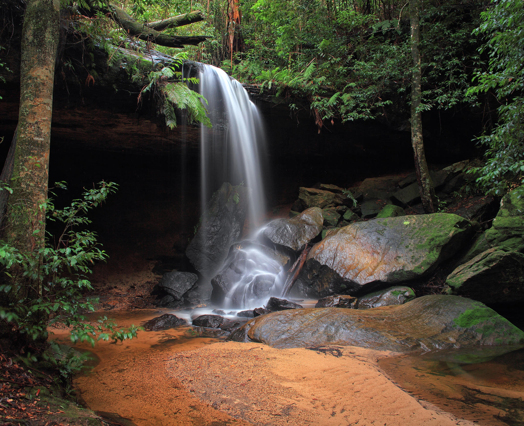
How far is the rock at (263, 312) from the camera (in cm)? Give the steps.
Edge pixels: (253, 316), (271, 311)
Physical span ≈ 40.7 cm
Apparent span = sqrt((271 - 253)^2 + (316 - 311)^2) = 19 px
Focal length ≈ 300 px
Depth = focal length * physical span / apparent span = 300 * 40.7 / 19 = 642.6 cm
